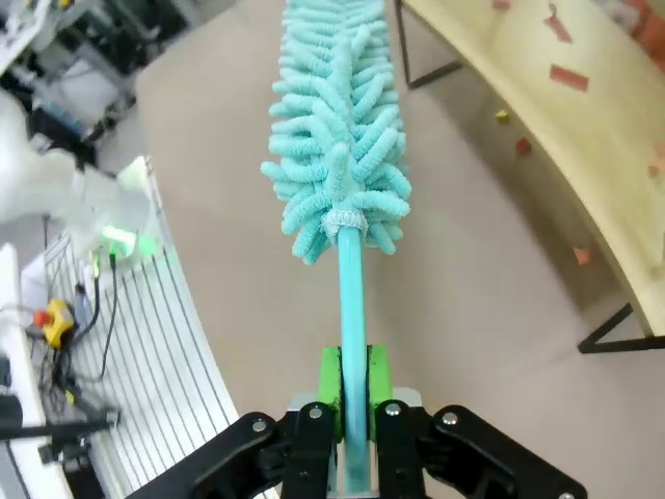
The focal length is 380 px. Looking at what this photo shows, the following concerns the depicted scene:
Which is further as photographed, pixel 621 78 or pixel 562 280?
pixel 562 280

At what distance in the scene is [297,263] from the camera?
45.7 cm

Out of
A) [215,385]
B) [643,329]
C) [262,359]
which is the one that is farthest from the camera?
[215,385]

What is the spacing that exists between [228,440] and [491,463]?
0.071 metres

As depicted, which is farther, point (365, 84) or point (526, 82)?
point (526, 82)

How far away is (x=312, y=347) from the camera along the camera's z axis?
429 millimetres

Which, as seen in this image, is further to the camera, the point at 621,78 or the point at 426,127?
the point at 426,127

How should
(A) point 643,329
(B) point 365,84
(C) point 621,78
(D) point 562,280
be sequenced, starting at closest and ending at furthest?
(B) point 365,84 → (A) point 643,329 → (C) point 621,78 → (D) point 562,280

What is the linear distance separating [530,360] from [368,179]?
0.331 meters

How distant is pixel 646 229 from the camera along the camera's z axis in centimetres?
21.7

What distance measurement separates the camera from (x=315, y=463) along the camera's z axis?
0.276ft

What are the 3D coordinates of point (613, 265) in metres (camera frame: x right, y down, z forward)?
(0.215, 0.006, 0.228)

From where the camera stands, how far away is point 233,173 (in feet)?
1.683

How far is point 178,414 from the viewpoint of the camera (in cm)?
59.9

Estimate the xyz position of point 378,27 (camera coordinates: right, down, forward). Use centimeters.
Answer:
(2.5, -11.9, 16.9)

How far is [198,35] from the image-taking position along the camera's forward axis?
0.619 meters

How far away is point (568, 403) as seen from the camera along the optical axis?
33.9cm

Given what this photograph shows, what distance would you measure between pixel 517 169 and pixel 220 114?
0.440 metres

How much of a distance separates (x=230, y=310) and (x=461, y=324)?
0.282 m

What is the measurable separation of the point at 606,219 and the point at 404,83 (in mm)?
346

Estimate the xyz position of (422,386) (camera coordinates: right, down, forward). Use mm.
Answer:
(101, 141, 389)

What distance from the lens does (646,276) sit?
21.0 centimetres

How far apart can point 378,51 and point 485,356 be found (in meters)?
0.331
